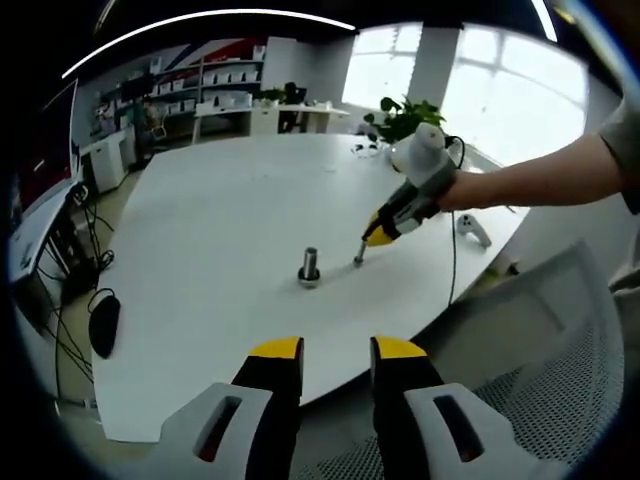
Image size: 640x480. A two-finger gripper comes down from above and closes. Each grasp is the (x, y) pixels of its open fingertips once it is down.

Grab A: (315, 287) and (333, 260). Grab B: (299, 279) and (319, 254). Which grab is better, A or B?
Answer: B

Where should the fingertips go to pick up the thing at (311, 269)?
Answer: [[298, 266], [320, 267]]

